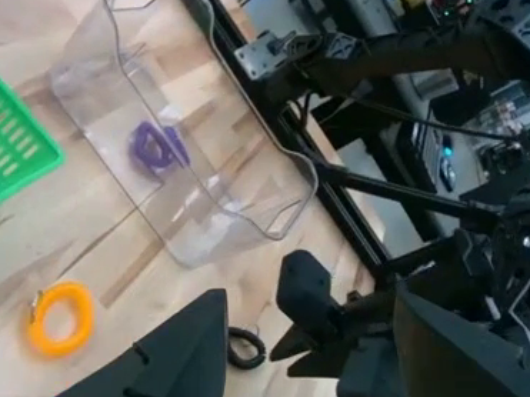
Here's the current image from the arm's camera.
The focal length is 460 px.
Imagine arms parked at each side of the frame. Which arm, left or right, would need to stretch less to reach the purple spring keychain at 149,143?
Left.
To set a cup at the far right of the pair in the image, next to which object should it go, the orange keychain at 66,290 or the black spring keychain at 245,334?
The black spring keychain.
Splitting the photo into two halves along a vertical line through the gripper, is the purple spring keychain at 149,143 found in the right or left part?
Left.
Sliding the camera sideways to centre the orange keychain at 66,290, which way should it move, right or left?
Left.
